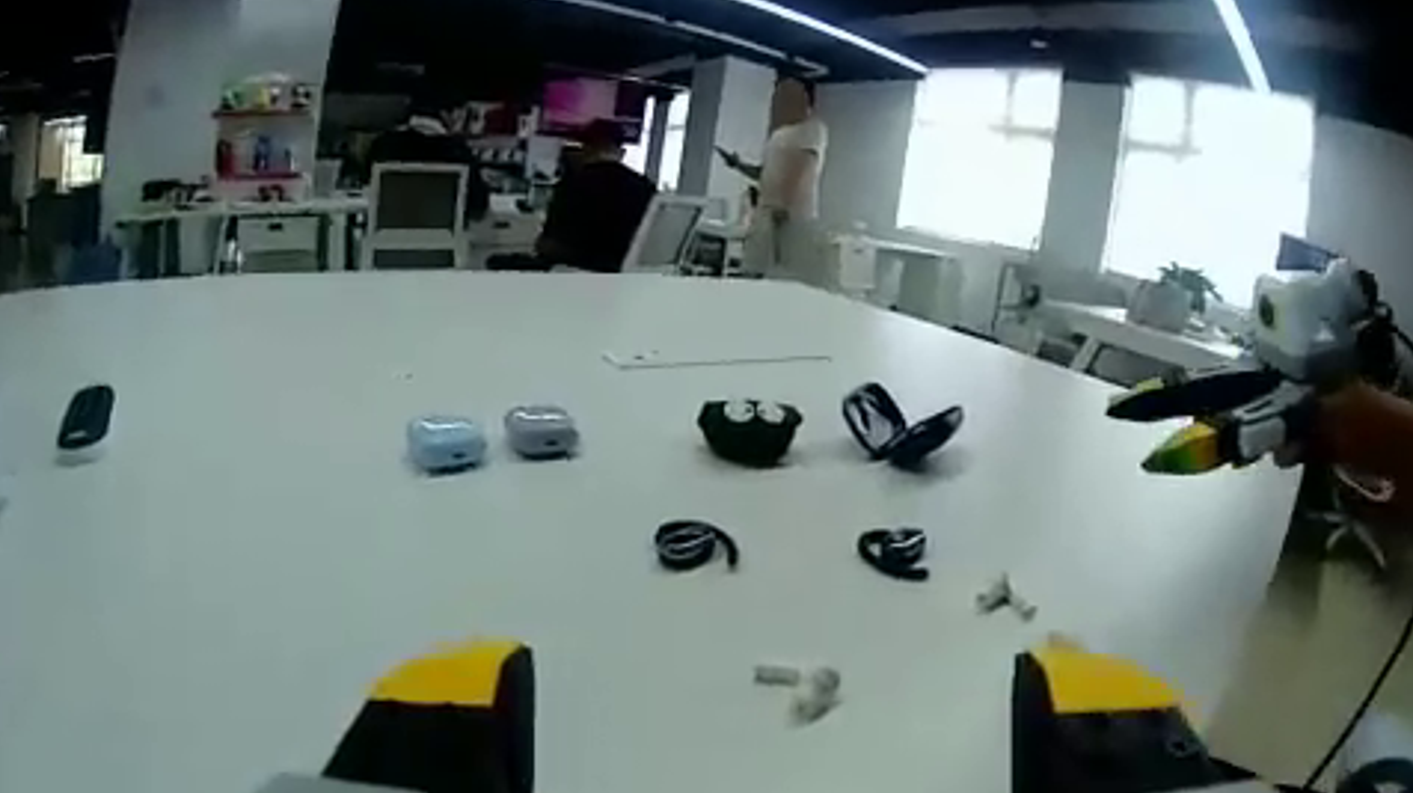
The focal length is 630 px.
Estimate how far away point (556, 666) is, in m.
0.216
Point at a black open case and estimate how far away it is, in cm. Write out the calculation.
Pixel: (749, 432)
Edges: (705, 433), (797, 433)
Span in the image = 797 - 705 = 92 px
True span ~ 6.6 cm
Depth = focal length * true span / span in the image = 630 * 6.6 / 92 = 45.2 cm
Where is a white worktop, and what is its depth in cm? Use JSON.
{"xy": [253, 503], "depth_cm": 25.5}
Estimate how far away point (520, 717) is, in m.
0.088
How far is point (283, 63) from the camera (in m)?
2.571
